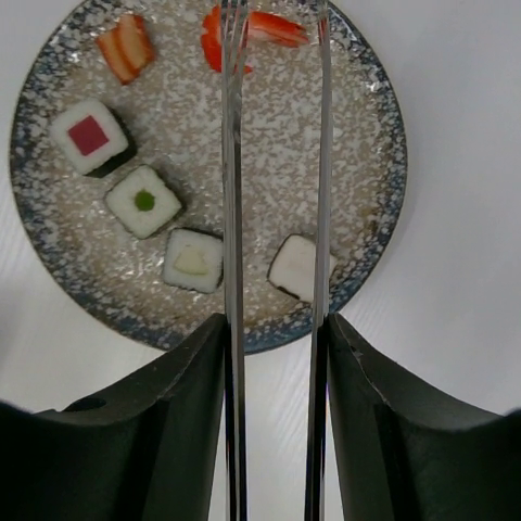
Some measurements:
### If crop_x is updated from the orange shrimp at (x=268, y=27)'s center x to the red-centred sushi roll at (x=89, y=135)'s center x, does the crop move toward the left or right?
left

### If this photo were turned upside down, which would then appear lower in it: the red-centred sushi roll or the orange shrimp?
the orange shrimp

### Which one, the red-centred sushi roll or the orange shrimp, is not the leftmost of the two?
the orange shrimp

